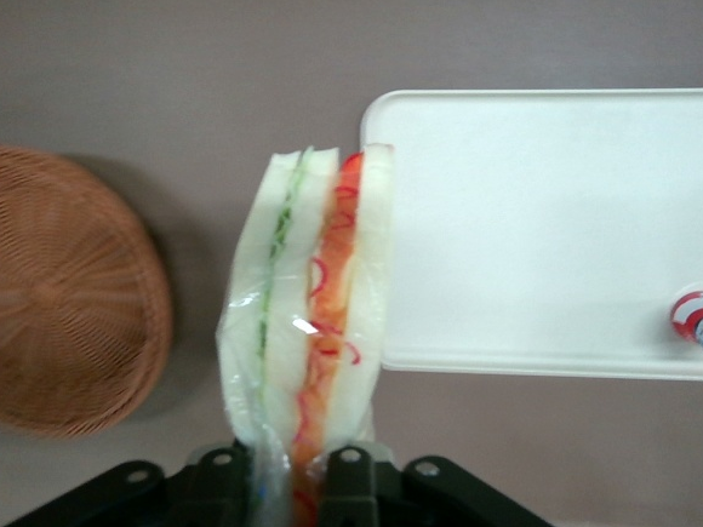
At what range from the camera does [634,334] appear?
1.498ft

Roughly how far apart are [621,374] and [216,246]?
0.43 meters

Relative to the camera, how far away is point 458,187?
1.445 ft

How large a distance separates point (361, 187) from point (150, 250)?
31.9 cm

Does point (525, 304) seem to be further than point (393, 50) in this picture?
Yes

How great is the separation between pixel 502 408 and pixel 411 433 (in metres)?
0.10

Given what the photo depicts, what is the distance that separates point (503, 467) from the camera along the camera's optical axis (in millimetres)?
508

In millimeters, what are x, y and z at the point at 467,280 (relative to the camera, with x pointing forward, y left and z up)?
(461, -114, -17)

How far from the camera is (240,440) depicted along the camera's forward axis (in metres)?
0.13

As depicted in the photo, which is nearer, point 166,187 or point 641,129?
point 641,129

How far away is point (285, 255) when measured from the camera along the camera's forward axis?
15.8 cm

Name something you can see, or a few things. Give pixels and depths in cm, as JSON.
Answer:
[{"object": "basket", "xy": [49, 288], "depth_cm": 49.3}, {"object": "sandwich", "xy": [309, 309], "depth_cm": 14.6}, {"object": "tray", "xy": [546, 228], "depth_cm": 44.1}]

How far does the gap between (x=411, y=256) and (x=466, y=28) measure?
21.0 centimetres

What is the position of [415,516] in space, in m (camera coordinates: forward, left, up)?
(0.104, -0.014, -0.056)

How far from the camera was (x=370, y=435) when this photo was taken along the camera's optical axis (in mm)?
140

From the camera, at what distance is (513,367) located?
0.48 m

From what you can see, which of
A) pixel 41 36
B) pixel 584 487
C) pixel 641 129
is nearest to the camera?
pixel 641 129

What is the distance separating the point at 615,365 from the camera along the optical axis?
466 mm
